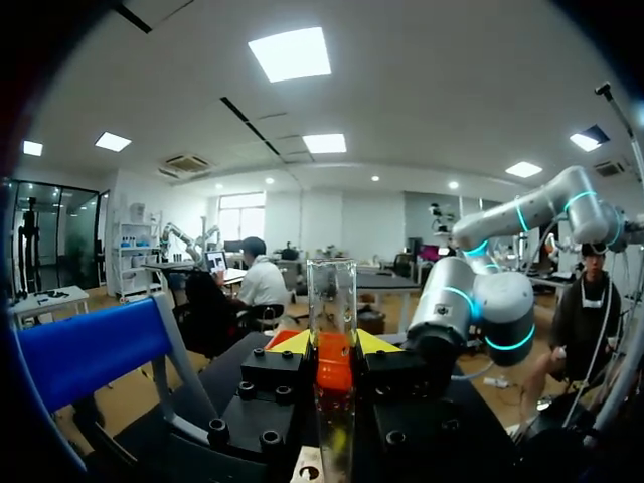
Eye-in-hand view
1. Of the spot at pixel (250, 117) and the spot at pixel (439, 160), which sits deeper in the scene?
The spot at pixel (439, 160)
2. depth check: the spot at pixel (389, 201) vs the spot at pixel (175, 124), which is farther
The spot at pixel (389, 201)
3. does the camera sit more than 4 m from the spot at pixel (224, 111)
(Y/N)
N
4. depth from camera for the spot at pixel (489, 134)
About 1.97 m
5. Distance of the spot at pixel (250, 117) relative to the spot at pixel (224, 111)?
About 0.34 m
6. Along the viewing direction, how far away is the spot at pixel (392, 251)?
About 5.11 m
